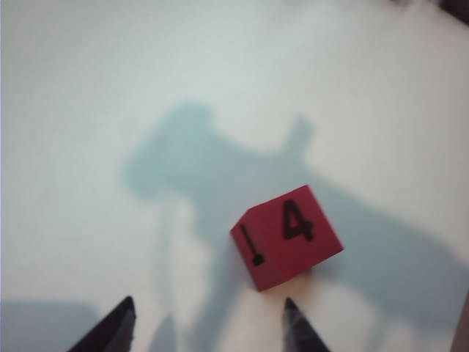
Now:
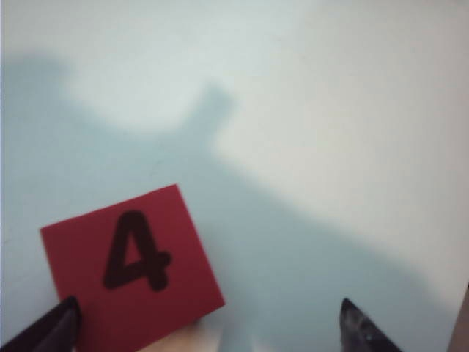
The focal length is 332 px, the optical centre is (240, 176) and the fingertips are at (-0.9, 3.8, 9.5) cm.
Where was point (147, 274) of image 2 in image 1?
[303, 232]
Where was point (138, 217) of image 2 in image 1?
[291, 203]
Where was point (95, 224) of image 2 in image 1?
[273, 206]
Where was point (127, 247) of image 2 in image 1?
[289, 218]
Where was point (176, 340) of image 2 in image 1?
[298, 281]
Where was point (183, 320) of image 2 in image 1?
[324, 256]
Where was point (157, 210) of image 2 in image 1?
[301, 199]
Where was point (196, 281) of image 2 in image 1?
[327, 237]
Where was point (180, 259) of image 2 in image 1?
[317, 225]
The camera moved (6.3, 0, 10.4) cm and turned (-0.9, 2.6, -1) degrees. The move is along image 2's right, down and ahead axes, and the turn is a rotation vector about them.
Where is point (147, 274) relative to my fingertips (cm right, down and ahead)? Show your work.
Match in image 1: (303, 232)
Lens distortion: small
Without the rotation = (303, 232) rotated by (0.9, -2.6, 1) degrees = (286, 227)
Parallax in x = 286 - 147 = 139 px
Pixels from centre = 286 - 240 = 46 px
Depth = (focal length · move right - pixels from centre · move ahead) / parallax = (332 · 6.3 - 46 · 10.4) / 139 = (2091.6 - 478.4) / 139 = 1613.2 / 139 = 11.6 cm
Right of the camera = (x - centre x) · depth / focal length = (147 - 240) · 11.6 / 332 = -3.2 cm
Down from the camera = (y - centre y) · depth / focal length = (274 - 176) · 11.6 / 332 = 3.4 cm
From the fingertips = (right, down, depth) - fingertips = (-3.2, 3.4, 11.6) - (-0.9, 3.8, 9.5) = (-2.3, -0.4, 2.1) cm
If I closed now, would that point be between the fingertips? no
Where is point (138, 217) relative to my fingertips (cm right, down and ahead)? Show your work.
Match in image 1: (291, 203)
Lens distortion: small
Without the rotation = (291, 203) rotated by (0.9, -2.6, 1) degrees = (275, 198)
Parallax in x = 275 - 138 = 137 px
Pixels from centre = 275 - 240 = 35 px
Depth = (focal length · move right - pixels from centre · move ahead) / parallax = (332 · 6.3 - 35 · 10.4) / 137 = (2091.6 - 364) / 137 = 1727.6 / 137 = 12.6 cm
Right of the camera = (x - centre x) · depth / focal length = (138 - 240) · 12.6 / 332 = -3.9 cm
Down from the camera = (y - centre y) · depth / focal length = (217 - 176) · 12.6 / 332 = 1.6 cm
From the fingertips = (right, down, depth) - fingertips = (-3.9, 1.6, 12.6) - (-0.9, 3.8, 9.5) = (-3.0, -2.2, 3.1) cm
If I closed now, would that point be between the fingertips? no
